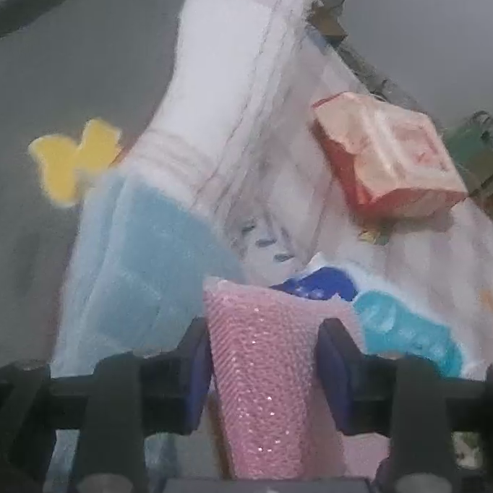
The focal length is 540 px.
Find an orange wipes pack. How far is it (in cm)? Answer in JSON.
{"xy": [387, 157], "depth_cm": 46.2}
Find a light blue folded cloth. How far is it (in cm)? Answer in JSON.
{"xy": [144, 276], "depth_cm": 20.2}
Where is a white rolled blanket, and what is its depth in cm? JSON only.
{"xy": [246, 30], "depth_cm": 39.8}
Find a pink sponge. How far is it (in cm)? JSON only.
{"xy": [260, 384], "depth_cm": 13.3}
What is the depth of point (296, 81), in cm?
52.5
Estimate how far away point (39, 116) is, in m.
0.246
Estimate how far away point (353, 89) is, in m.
0.620
